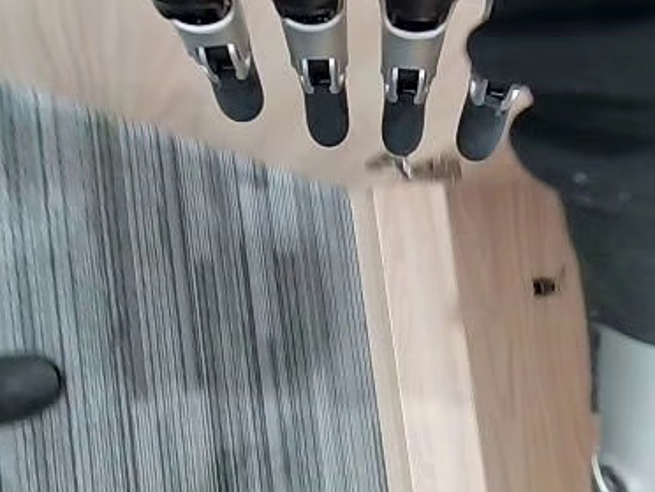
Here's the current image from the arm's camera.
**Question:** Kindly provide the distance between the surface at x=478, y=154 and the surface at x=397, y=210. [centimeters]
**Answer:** Straight line: 48.3 cm.

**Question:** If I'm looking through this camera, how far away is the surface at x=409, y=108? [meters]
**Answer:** 0.172 m or so.

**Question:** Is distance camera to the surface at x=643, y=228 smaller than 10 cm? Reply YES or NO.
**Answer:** YES

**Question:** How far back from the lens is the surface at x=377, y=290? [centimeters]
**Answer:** It's about 64.4 cm away.

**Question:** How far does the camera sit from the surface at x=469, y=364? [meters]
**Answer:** 0.660 m from the camera.

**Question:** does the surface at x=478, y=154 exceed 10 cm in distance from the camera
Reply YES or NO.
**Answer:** YES

